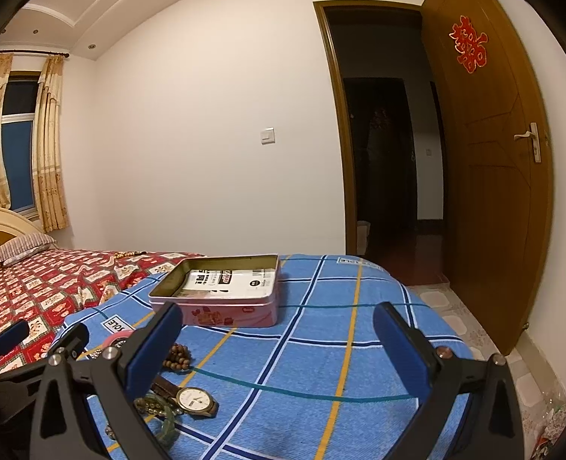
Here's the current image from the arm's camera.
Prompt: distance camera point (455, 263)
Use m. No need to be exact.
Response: Roughly 1.3m.

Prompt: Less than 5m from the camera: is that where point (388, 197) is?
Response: Yes.

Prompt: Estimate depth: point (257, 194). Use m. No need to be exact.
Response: Roughly 1.5m.

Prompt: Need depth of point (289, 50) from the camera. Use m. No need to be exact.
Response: Roughly 1.2m.

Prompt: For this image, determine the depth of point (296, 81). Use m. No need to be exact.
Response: Roughly 1.2m.

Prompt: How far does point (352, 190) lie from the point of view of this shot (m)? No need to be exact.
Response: Roughly 1.3m.

